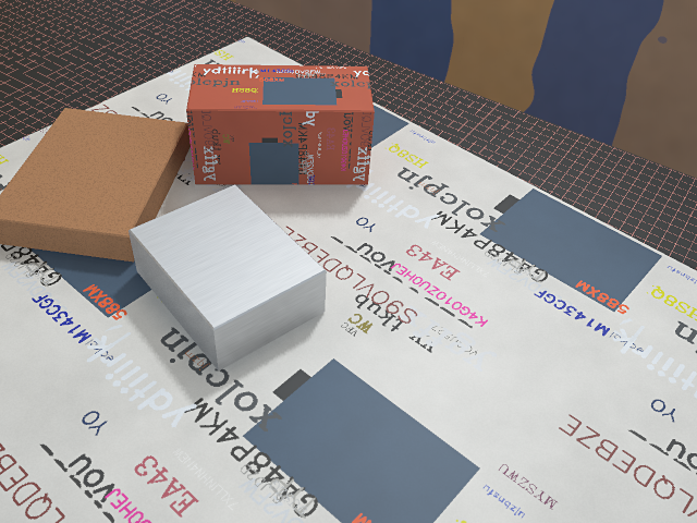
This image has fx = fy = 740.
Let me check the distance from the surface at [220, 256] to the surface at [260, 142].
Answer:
About 0.10 m
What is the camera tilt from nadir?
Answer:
About 45°
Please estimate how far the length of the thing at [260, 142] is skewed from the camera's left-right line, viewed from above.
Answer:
About 3°
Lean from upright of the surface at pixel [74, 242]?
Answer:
About 0°
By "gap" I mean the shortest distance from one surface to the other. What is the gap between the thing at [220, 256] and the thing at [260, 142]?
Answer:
About 0.04 m
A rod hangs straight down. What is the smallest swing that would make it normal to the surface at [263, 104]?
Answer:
About 1°
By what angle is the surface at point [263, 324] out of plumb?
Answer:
About 0°
